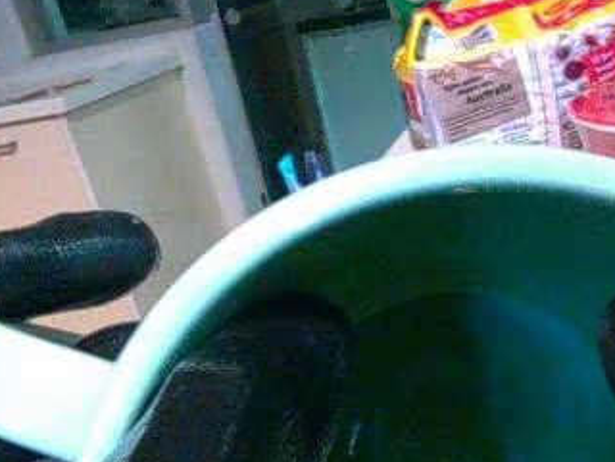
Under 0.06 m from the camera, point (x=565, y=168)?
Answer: No
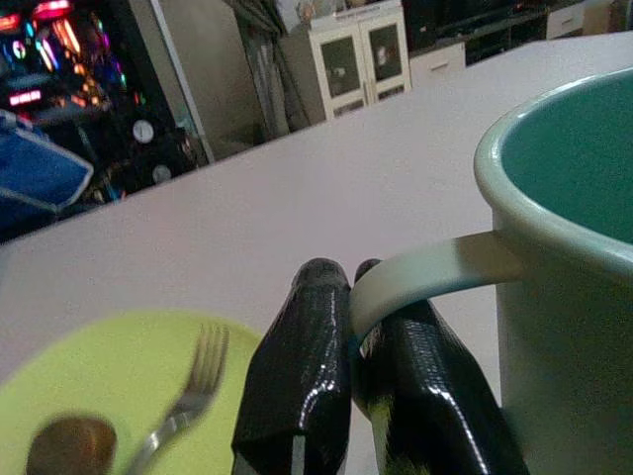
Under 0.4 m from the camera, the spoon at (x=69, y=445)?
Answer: Yes
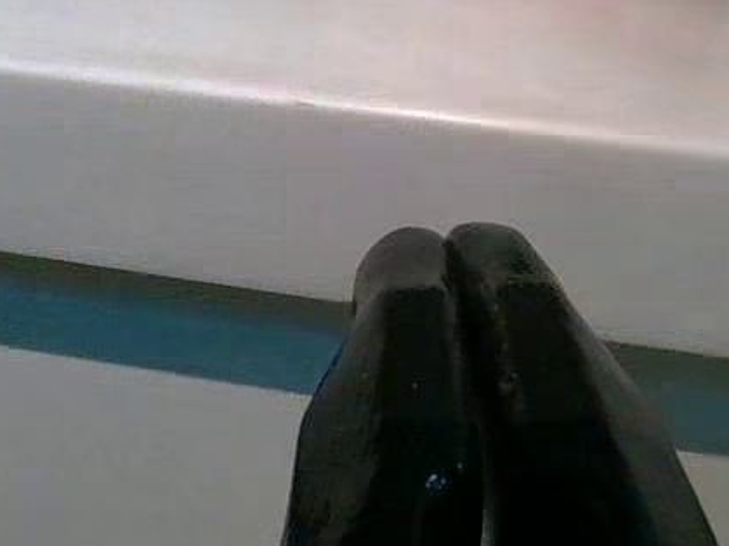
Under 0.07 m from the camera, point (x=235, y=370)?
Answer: No
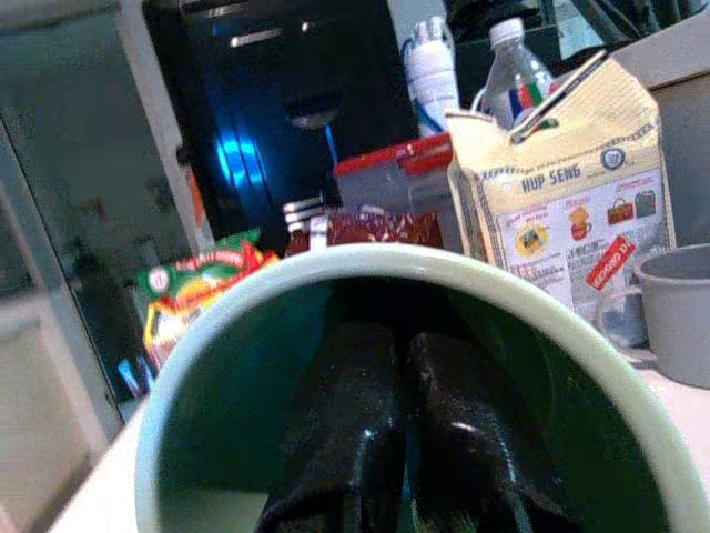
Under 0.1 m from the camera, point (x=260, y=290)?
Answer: Yes
